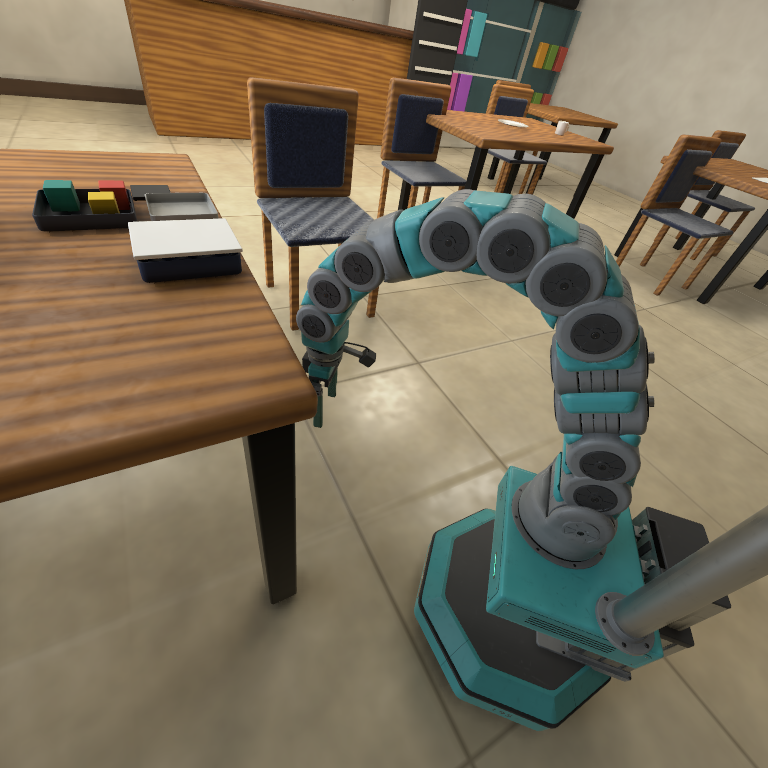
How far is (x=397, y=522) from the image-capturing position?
1224 mm

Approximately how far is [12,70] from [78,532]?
5658mm

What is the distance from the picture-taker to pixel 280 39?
3.803 m

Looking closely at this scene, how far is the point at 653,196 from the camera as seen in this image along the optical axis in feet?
8.725

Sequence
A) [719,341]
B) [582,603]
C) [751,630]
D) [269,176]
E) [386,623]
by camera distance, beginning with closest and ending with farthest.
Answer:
[582,603], [386,623], [751,630], [269,176], [719,341]

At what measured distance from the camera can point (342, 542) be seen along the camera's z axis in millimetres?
1152

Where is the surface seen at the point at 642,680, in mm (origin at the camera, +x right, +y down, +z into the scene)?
(664, 762, 1003)

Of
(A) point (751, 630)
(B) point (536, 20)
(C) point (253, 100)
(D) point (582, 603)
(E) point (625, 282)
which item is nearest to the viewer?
(E) point (625, 282)

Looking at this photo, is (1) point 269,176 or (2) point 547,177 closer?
(1) point 269,176

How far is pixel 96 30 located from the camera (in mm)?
4172

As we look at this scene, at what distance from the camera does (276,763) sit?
797 millimetres

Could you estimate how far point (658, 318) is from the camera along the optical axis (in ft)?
8.303

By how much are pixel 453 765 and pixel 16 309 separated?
1.172 m

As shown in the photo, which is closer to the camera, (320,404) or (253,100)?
(320,404)

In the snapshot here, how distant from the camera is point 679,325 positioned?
2.502m

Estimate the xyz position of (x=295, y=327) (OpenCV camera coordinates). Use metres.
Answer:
(-0.421, -0.269, 1.856)

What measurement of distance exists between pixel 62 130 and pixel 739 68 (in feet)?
21.058

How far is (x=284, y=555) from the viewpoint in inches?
33.16

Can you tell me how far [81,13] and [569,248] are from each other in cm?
616.3

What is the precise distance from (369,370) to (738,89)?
498.7 centimetres

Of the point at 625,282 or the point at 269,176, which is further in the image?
the point at 269,176

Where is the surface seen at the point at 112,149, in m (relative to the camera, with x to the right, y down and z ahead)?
(-2.344, -2.024, 3.370)

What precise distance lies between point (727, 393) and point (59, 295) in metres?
2.683
